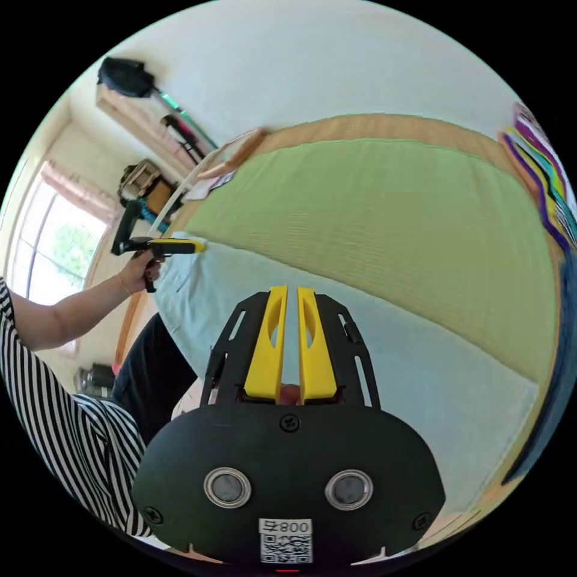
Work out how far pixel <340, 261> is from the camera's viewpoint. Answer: 27.6 cm
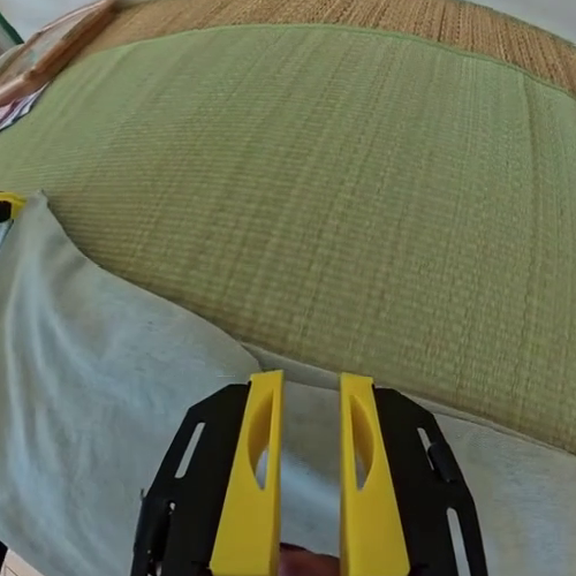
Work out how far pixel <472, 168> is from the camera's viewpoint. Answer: 30.0 cm
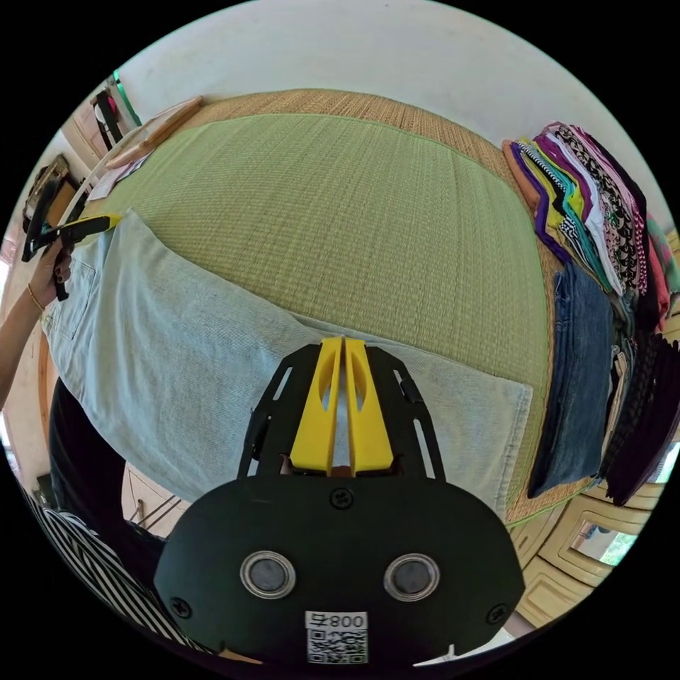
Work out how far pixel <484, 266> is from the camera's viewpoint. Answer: 25.4 cm
